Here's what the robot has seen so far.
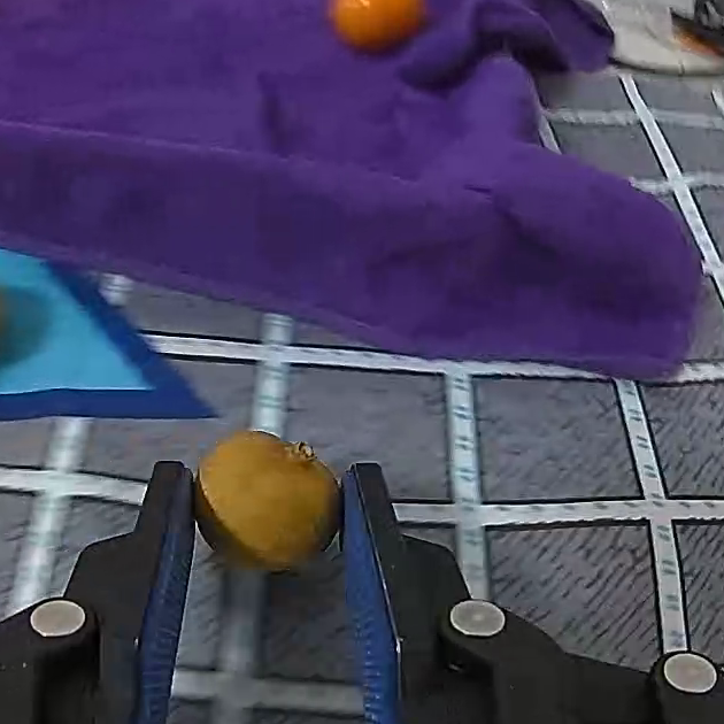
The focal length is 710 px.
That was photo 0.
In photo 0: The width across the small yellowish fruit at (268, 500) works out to 0.9in.
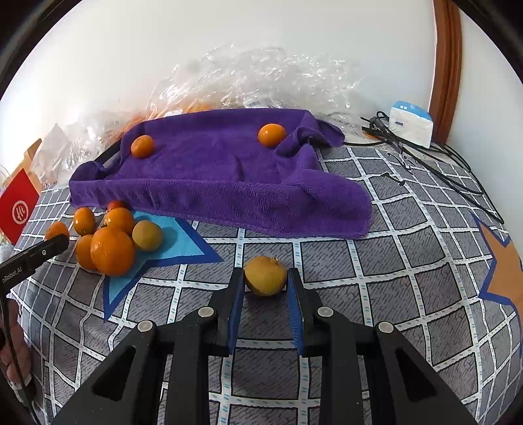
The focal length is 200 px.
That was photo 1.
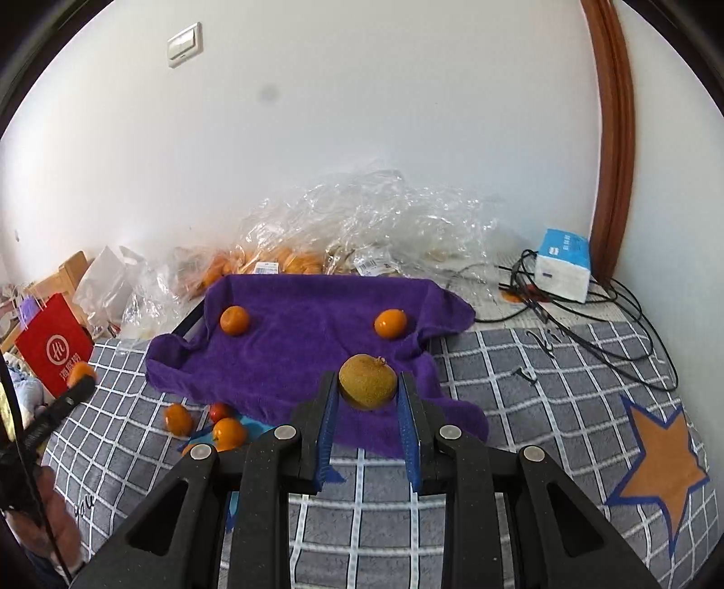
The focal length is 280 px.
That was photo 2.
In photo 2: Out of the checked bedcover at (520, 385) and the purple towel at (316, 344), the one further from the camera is the purple towel.
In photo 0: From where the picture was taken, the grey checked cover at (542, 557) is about 4.9in away.
